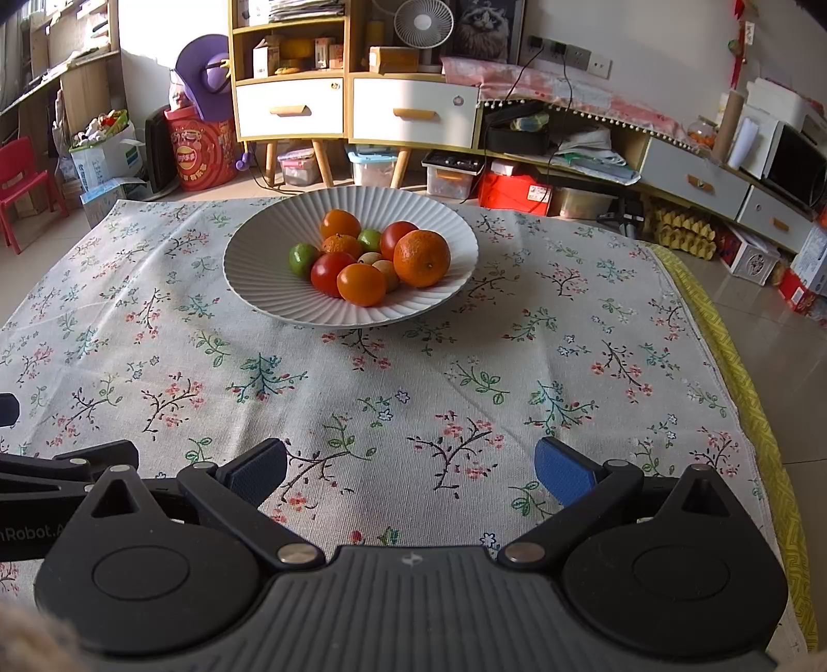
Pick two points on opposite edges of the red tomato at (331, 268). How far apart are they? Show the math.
Physical size ≈ 3.3 cm
Endpoints: (322, 292), (339, 251)
Apparent size = √((339 - 322)² + (292 - 251)²) = 44 px
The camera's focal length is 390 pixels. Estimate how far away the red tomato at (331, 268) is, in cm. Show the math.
Depth = focal length × physical size / apparent size = 390 × 3.3 / 44 = 29.2 cm
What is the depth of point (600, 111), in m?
0.855
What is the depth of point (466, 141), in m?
0.999
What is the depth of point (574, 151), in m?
0.963
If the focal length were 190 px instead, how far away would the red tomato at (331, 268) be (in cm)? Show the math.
Depth = focal length × physical size / apparent size = 190 × 3.3 / 44 = 14.2 cm
